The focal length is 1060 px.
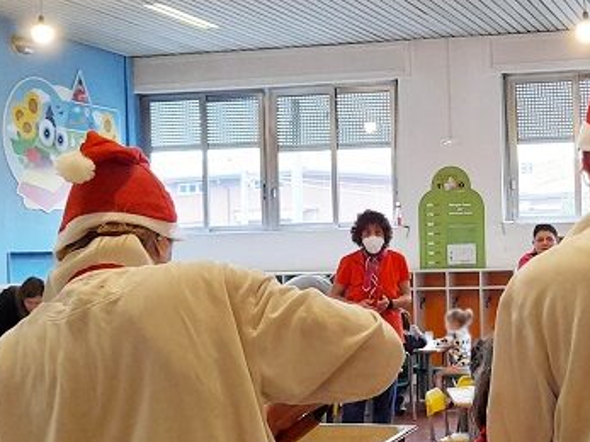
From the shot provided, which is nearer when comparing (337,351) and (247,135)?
(337,351)

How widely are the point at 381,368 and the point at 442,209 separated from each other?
882cm

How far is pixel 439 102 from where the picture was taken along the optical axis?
10.9 m

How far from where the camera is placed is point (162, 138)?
12.0m

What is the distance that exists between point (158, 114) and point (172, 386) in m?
10.5

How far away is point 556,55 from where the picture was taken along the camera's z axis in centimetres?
1061

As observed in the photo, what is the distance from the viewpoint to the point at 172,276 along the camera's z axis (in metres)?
1.71

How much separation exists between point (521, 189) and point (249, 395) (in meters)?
9.56

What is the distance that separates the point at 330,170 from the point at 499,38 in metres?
2.25

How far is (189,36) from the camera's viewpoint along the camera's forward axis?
10697 millimetres

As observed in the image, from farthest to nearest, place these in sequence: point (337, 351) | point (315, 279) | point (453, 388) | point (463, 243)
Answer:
1. point (463, 243)
2. point (453, 388)
3. point (315, 279)
4. point (337, 351)

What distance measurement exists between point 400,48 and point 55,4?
11.8ft

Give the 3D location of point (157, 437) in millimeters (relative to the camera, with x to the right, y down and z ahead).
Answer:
(-211, 334, 1650)

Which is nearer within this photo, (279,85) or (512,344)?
(512,344)

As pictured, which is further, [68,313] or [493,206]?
[493,206]

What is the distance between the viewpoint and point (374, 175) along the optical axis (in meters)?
11.3

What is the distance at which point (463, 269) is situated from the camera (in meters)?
10.5

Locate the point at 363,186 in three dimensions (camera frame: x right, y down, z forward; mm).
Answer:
(729, -371, 11321)

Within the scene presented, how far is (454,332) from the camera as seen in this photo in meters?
8.31

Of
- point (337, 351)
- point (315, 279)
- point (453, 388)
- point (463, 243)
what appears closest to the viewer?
point (337, 351)

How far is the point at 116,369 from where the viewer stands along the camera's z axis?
168cm

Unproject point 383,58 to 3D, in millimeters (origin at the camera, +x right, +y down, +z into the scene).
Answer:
(924, -1688, 11050)

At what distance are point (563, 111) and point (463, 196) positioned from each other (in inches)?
59.1
